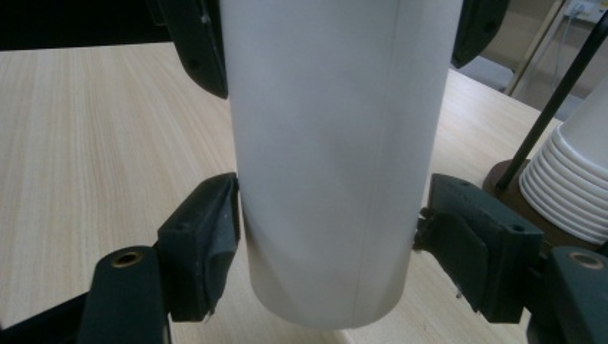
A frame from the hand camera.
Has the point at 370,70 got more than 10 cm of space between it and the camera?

No

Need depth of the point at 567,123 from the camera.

18.9 cm

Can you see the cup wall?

Yes

